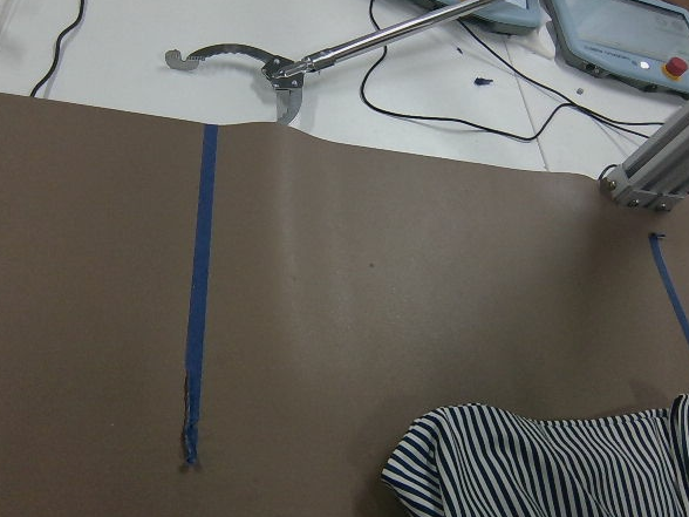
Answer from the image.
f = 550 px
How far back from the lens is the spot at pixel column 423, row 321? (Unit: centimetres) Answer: Around 38.8 cm.
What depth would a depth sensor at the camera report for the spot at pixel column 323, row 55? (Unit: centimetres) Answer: Around 61.8 cm.
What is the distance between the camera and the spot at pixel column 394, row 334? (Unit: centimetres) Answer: Around 37.6 cm.
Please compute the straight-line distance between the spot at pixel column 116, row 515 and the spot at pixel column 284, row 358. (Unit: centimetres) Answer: Around 12.3 cm.
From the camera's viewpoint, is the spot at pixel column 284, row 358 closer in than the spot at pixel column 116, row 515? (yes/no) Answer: No.
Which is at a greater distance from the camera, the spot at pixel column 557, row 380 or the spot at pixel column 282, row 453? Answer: The spot at pixel column 557, row 380.
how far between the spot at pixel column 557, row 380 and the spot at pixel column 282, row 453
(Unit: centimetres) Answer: Around 20.8 cm.
